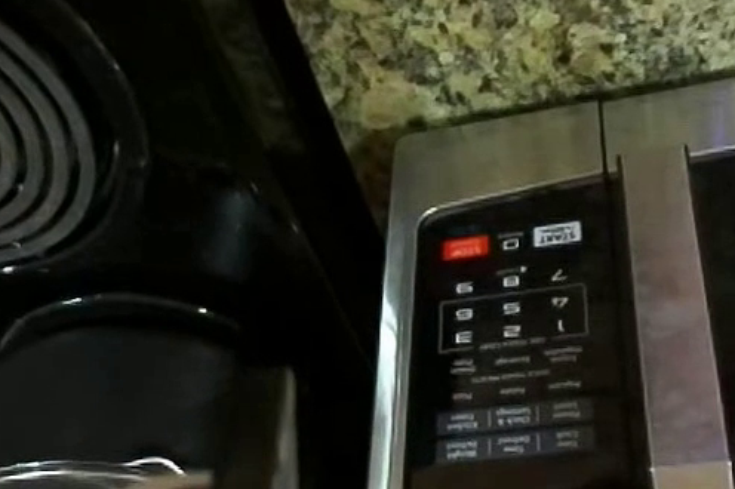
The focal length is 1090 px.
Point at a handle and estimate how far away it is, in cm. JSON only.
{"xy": [683, 341], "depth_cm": 40.9}
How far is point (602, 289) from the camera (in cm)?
43.5
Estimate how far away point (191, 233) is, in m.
0.543
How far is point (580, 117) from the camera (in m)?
0.497
